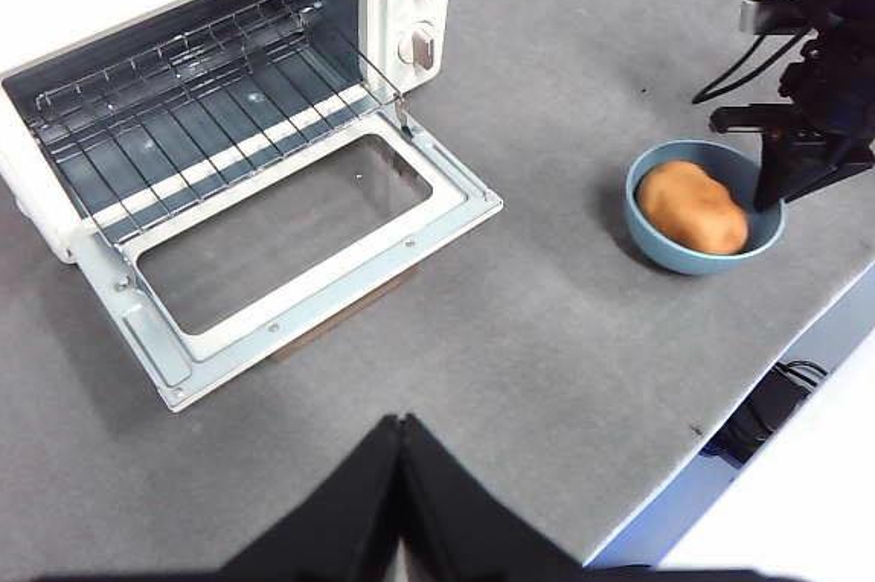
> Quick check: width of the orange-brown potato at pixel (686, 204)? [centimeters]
6.1cm
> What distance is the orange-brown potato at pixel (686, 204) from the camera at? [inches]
21.5in
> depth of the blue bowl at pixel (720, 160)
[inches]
22.7in
